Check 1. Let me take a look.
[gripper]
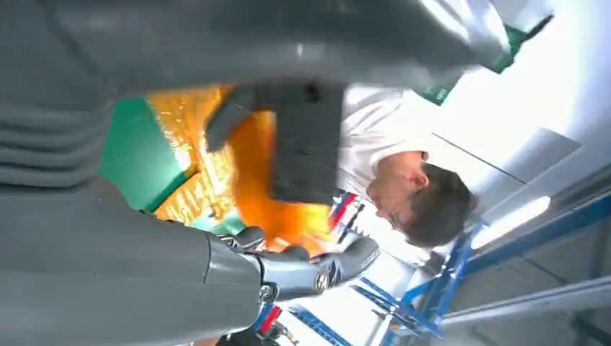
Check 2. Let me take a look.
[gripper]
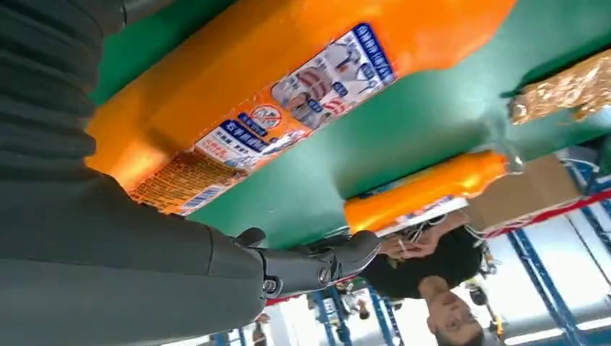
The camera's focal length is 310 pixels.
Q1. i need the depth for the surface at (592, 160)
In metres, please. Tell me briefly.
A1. Its depth is about 0.683 meters.

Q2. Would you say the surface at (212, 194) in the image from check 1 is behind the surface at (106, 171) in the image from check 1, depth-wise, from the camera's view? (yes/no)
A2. yes

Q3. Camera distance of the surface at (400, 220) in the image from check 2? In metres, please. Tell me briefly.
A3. It's about 0.541 meters away.

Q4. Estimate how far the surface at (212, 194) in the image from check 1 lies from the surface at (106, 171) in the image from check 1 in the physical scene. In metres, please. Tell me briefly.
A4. Around 0.253 meters, point to point.

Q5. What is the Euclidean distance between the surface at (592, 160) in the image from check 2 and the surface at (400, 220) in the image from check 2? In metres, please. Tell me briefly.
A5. The distance is about 0.504 meters.

